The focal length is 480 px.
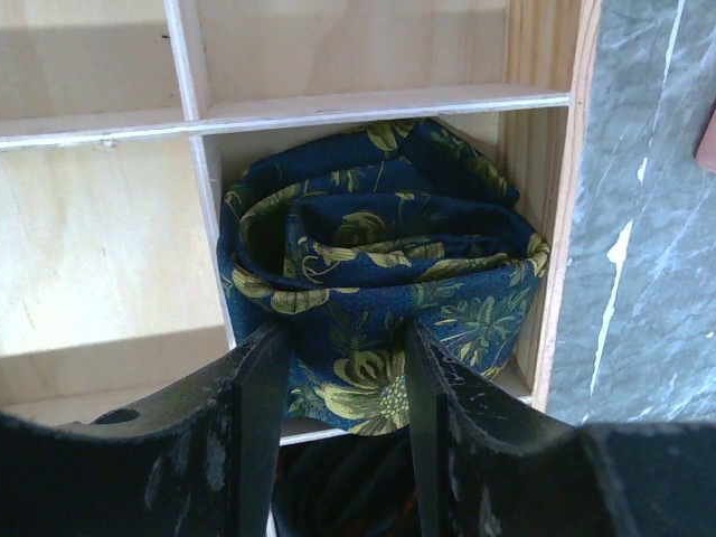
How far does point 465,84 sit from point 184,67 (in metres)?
0.104

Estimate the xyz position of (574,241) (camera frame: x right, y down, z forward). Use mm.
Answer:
(100, -13, 220)

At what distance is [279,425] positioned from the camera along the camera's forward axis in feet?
0.409

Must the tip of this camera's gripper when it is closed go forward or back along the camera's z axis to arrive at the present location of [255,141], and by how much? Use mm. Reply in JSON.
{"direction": "forward", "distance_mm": 22}

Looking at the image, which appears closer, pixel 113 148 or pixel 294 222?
pixel 294 222

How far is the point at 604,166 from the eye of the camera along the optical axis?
208 mm

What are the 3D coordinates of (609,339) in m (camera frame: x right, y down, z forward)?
(0.132, 0.037, 0.249)

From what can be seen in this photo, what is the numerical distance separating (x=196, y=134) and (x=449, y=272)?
0.079m

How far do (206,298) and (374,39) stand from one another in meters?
0.115

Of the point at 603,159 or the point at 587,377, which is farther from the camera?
the point at 587,377

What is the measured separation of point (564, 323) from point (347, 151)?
0.144 metres

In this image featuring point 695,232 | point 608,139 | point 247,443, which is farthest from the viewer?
point 695,232

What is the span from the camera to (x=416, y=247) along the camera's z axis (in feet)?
0.480

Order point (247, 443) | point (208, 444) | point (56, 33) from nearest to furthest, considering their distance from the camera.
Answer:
1. point (208, 444)
2. point (247, 443)
3. point (56, 33)

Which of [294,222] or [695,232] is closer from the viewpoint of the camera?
[294,222]

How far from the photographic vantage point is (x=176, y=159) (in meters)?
0.170

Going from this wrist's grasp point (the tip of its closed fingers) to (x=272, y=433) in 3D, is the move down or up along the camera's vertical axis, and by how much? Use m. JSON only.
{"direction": "down", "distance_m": 0.021}

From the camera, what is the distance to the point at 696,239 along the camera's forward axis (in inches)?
9.19

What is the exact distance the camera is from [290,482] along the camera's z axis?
0.627 feet

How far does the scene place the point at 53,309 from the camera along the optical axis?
183 millimetres

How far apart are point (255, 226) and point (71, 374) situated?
0.111m

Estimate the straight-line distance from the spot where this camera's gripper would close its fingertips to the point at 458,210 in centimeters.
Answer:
5.7

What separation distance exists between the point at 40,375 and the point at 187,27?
14.9cm

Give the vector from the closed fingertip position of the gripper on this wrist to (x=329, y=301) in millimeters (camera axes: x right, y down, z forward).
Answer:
(-4, -10, -23)

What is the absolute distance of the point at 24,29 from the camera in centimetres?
14.7

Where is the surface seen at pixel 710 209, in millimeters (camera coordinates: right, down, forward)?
(170, -28, 228)

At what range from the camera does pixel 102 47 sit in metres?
0.153
